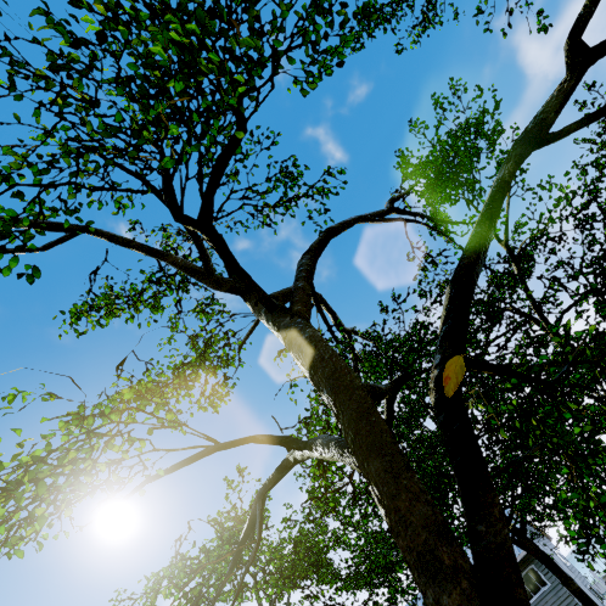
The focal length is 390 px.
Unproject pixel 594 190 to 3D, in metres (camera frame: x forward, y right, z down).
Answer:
(7.60, 5.98, -2.28)

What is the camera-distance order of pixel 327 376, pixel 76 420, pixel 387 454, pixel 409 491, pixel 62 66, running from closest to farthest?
pixel 409 491 < pixel 387 454 < pixel 327 376 < pixel 62 66 < pixel 76 420

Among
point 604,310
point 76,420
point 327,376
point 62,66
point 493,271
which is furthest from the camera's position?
point 493,271

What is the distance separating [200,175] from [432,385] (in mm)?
3460

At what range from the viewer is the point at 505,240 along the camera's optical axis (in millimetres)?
9256

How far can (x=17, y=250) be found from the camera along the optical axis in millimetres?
4205

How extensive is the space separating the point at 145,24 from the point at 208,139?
3.89 ft

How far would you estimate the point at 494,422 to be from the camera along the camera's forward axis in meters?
4.24

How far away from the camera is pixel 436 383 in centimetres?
285

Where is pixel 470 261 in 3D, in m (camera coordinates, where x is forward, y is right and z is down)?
(3.06, 1.36, -0.33)

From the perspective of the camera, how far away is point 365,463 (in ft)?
8.88

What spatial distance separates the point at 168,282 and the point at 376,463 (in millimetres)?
6074

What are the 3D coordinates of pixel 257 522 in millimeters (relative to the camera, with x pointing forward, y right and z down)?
(6124, -697, 3487)

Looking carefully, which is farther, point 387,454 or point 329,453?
point 329,453

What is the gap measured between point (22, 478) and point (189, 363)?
5.61 meters

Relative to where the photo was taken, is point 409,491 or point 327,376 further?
point 327,376

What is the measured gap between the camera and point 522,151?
325 cm

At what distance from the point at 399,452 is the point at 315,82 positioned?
436cm

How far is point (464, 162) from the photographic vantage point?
31.0 ft

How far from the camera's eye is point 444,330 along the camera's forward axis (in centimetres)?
296

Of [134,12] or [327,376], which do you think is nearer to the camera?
[327,376]

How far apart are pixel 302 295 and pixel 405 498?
2485mm

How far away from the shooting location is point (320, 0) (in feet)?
14.5
